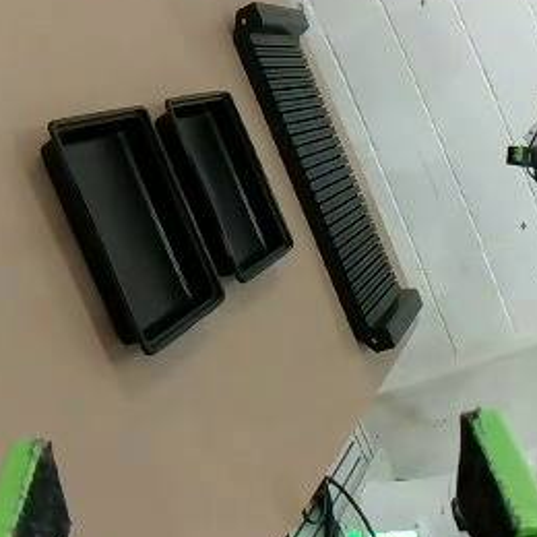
- What's the depth to the tray seen at x=106, y=164 in mm? Roughly is fine.
- 621 millimetres
- What would a ruler say the tray seen at x=106, y=164 is, lengthwise in mm? Roughly is fine.
- 190 millimetres
